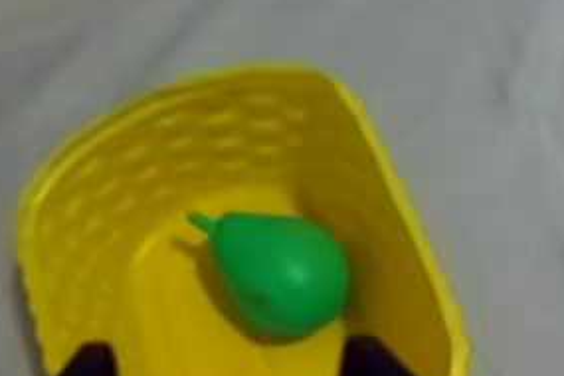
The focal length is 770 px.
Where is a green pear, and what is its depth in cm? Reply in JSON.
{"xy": [280, 270], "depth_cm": 42.8}
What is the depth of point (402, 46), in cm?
52.7
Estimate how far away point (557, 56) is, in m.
0.494
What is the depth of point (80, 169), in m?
0.433
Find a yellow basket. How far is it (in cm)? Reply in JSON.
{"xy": [404, 276], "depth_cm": 36.9}
